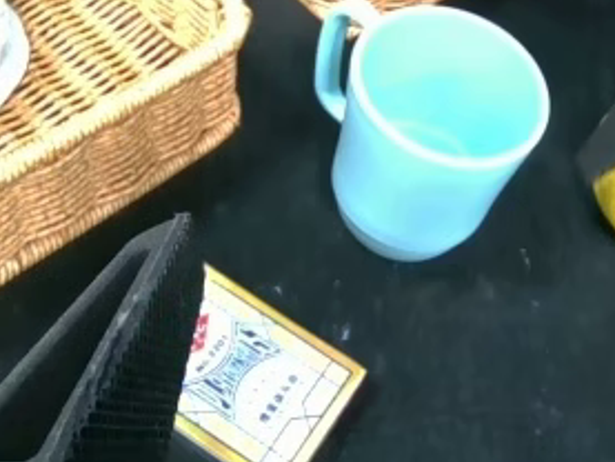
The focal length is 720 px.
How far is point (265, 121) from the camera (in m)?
0.364
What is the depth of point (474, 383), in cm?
32.2
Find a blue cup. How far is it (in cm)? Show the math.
Position in the image: (438, 109)
Endpoints: (431, 7), (431, 256)
Size in the image = 256 - 7 = 249 px
Physical size ≈ 10.8 cm
Distance from the camera = focal length · physical size / size in the image = 720 · 10.8 / 249 = 31.2 cm
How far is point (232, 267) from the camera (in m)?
0.323
